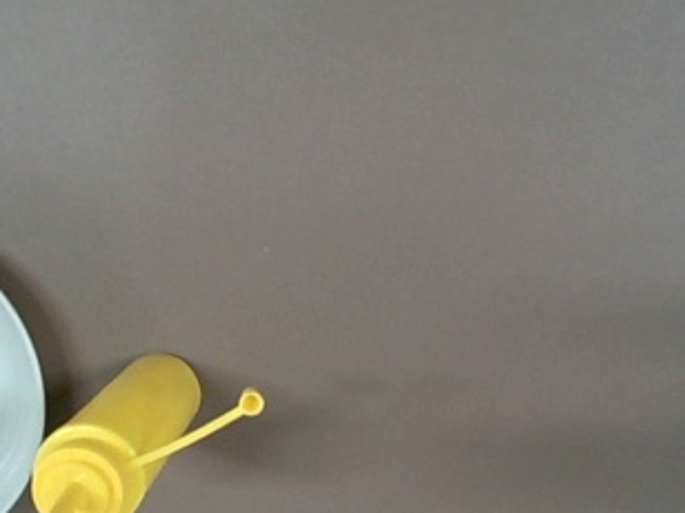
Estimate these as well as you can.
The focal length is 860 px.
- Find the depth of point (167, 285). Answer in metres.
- 0.48 metres
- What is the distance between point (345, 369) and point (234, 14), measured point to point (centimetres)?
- 20 centimetres
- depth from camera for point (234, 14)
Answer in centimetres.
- 46 centimetres
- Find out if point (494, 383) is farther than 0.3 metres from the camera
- yep
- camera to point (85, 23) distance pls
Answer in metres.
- 0.46 metres
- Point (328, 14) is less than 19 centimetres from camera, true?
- nope
